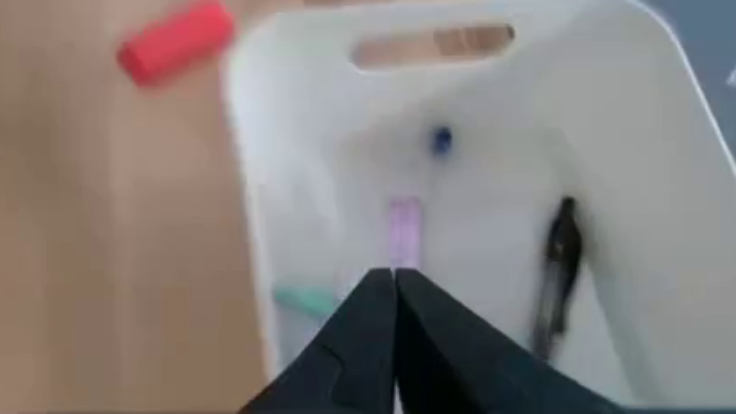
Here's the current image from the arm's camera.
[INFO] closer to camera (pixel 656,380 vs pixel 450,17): pixel 450,17
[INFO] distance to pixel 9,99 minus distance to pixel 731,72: -40.6 in
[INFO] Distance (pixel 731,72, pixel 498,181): 50.3 in
